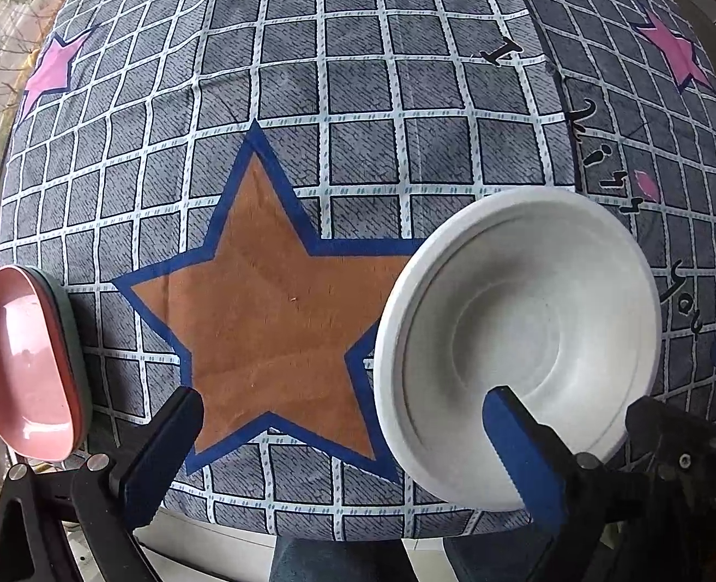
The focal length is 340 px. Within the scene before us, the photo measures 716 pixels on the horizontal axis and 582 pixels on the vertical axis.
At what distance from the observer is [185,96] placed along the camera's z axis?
173 mm

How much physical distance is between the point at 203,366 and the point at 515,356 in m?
0.175

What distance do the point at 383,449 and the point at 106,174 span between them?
0.258m

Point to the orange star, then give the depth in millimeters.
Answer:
(269, 304), 175 millimeters

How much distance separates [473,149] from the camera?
0.169 meters

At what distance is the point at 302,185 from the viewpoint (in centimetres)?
17.3

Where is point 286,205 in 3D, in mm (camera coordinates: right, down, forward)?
(-38, -46, 173)

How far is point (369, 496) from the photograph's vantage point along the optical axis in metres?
0.173

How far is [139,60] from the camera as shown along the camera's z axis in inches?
6.85

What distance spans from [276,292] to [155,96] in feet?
0.541

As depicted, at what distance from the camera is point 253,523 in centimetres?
17.4

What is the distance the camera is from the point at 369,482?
0.173 m

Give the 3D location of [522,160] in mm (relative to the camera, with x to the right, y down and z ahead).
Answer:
(94, -74, 166)

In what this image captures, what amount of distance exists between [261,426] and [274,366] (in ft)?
0.125

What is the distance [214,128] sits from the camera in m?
0.174
